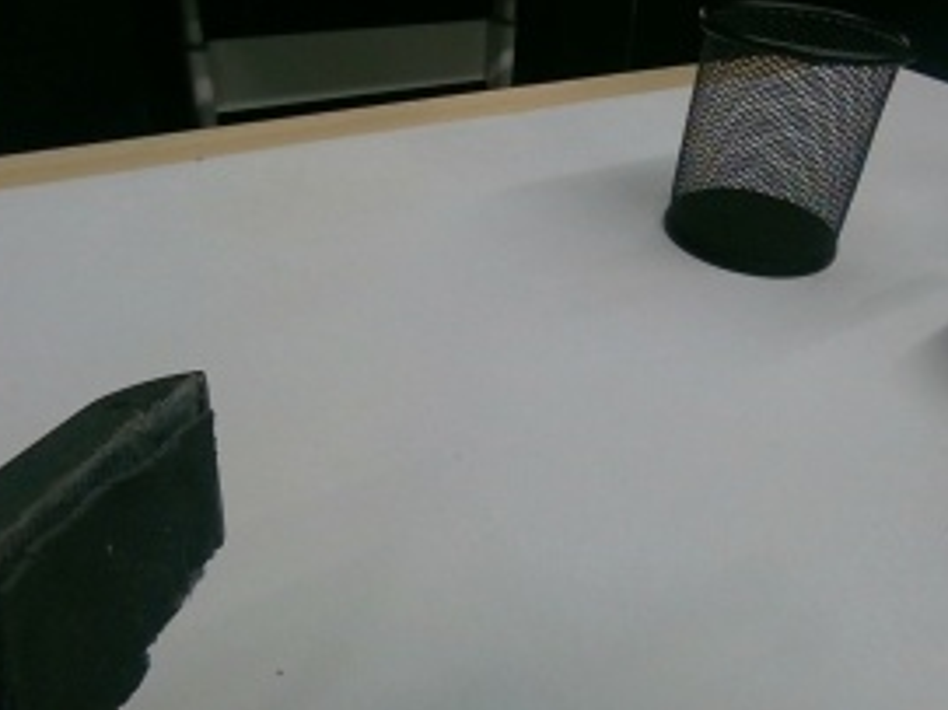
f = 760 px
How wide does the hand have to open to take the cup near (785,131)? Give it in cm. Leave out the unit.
7.6
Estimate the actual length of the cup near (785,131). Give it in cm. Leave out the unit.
11.9
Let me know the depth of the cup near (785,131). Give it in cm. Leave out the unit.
30.7
